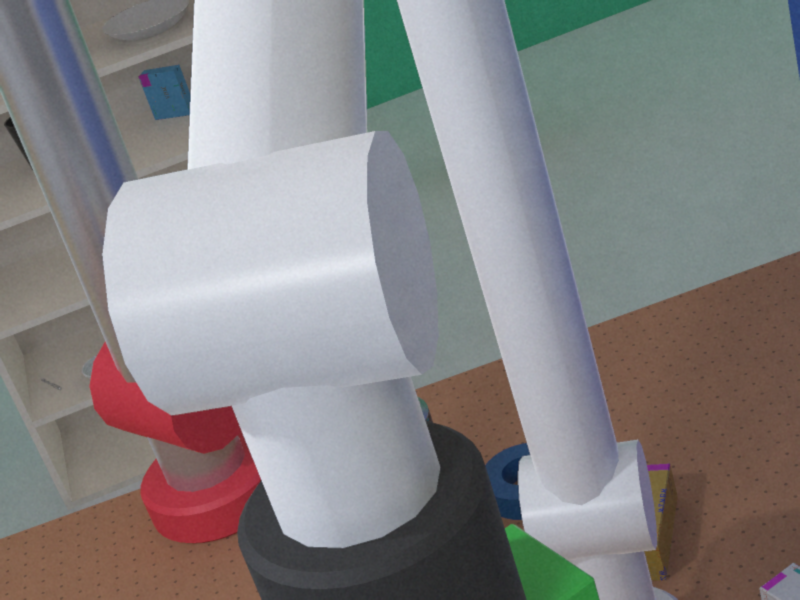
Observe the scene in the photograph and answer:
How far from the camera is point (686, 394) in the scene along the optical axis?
111.3cm

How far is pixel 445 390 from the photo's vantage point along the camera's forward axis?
1206mm

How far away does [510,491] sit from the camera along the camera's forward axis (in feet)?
3.419

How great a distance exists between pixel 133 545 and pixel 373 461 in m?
0.807

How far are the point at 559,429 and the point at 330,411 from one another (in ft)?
1.396

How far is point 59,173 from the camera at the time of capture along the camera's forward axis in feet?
3.246

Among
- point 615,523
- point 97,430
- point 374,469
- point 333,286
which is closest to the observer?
point 333,286

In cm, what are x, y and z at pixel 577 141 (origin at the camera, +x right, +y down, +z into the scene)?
(43.6, -38.9, 363.9)

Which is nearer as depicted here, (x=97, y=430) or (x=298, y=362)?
(x=298, y=362)

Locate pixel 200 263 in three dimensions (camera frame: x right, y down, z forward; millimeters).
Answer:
(-46, -8, 345)

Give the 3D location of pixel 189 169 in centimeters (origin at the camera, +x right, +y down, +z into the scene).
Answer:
(-5.2, -3.2, 36.6)

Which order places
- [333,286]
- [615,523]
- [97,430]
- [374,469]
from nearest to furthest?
[333,286]
[374,469]
[615,523]
[97,430]

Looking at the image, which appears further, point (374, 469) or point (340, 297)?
point (374, 469)

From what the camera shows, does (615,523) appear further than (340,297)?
Yes

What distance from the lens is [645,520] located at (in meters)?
0.796

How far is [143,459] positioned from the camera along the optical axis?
115.54 inches

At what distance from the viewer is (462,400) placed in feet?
3.896

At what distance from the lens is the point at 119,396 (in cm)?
108.5

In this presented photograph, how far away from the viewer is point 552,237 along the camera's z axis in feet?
2.383

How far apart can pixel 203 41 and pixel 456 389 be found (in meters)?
0.832

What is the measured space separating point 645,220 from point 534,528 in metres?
2.472

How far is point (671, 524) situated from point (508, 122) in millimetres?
400

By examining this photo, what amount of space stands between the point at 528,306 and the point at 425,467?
13.91 inches
